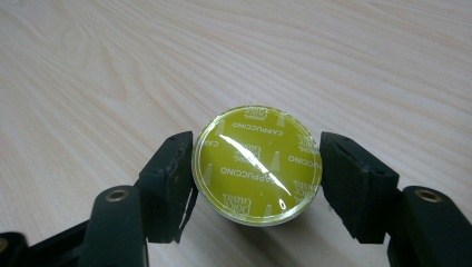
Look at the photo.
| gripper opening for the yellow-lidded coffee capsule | 0.05 m |
